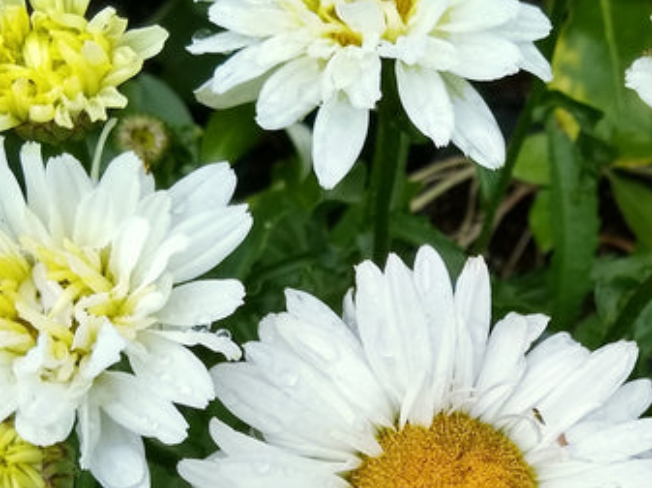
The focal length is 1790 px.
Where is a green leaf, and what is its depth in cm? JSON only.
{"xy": [569, 227], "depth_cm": 43.3}
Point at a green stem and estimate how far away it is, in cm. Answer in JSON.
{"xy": [536, 91], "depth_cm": 40.6}
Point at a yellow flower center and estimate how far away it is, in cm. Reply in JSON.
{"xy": [57, 305], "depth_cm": 31.1}
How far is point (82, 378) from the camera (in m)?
0.308
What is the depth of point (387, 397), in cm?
33.0
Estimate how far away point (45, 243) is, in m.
0.316
